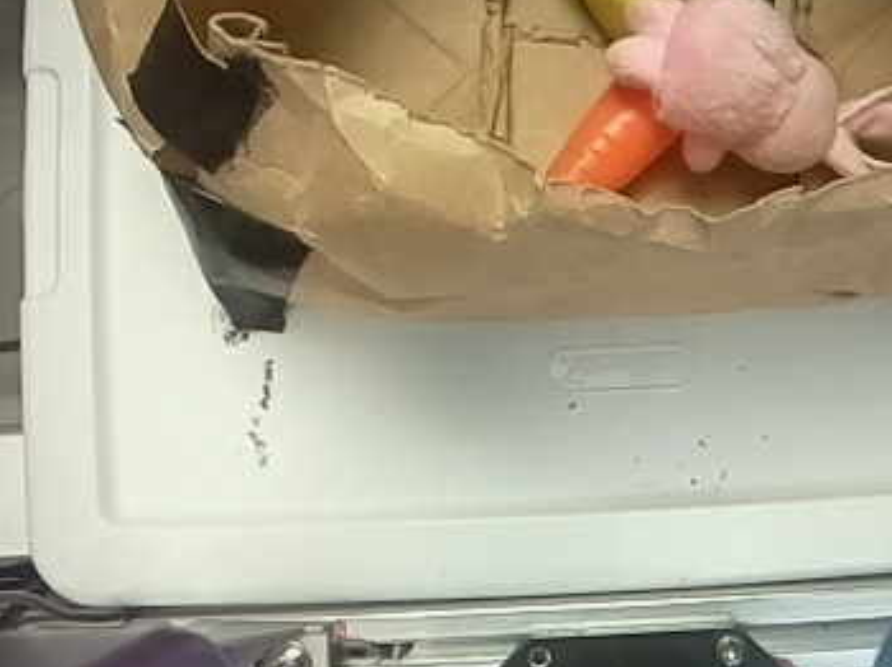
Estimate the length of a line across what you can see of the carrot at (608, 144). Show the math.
True span ≈ 2.5 cm
Endpoints: (582, 125), (645, 172)
Apparent span = √((645 - 582)² + (172 - 125)²) = 79 px
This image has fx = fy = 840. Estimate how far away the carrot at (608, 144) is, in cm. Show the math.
Depth = focal length × true span / apparent span = 840 × 2.5 / 79 = 26.6 cm
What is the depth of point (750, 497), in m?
0.276
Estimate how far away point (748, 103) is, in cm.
23.7
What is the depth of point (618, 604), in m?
0.274
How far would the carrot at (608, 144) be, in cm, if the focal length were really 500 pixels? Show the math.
Depth = focal length × true span / apparent span = 500 × 2.5 / 79 = 15.8 cm
